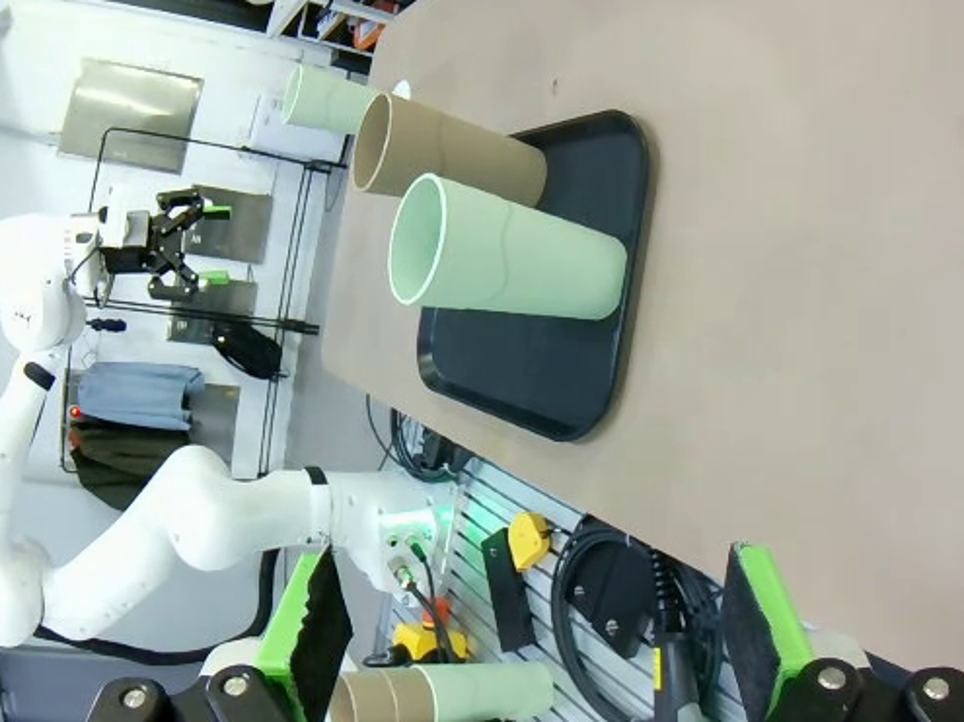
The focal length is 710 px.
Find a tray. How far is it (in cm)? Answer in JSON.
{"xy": [540, 372], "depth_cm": 60.0}
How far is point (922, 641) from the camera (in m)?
0.295
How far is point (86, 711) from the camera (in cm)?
386.9
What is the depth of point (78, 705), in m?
3.839
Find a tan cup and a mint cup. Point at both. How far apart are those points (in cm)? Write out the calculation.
Tan cup: at (409, 139), depth ~ 53.2 cm
Mint cup: at (470, 250), depth ~ 42.9 cm
Offset across the image ~ 12.2 cm
Depth offset = 53.2 - 42.9 = 10.3 cm
Total distance = sqrt(offset across the image**2 + depth offset**2) = sqrt(12.2**2 + 10.3**2) = 16.0 cm
